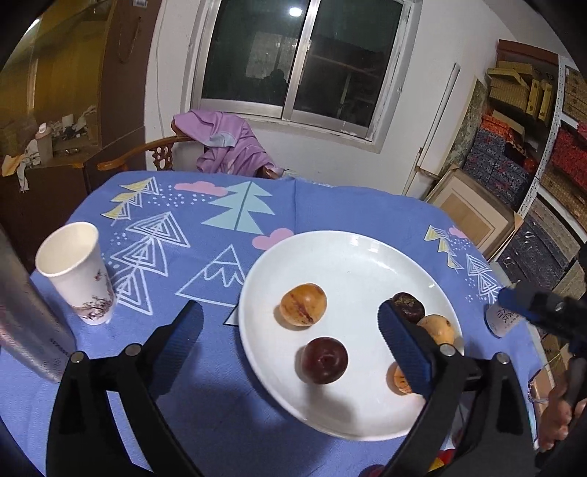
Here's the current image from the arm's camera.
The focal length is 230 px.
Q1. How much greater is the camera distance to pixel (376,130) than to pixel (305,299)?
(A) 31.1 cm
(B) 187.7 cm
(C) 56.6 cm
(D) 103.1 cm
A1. D

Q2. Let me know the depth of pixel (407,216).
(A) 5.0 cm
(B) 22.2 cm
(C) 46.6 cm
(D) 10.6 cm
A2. C

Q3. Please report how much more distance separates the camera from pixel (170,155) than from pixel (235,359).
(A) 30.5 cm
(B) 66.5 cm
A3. B

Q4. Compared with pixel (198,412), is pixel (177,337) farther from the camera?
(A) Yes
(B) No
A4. B

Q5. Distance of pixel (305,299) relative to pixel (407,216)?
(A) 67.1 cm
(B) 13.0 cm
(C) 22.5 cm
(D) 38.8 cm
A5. D

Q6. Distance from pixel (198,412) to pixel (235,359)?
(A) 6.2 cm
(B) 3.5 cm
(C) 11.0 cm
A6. A

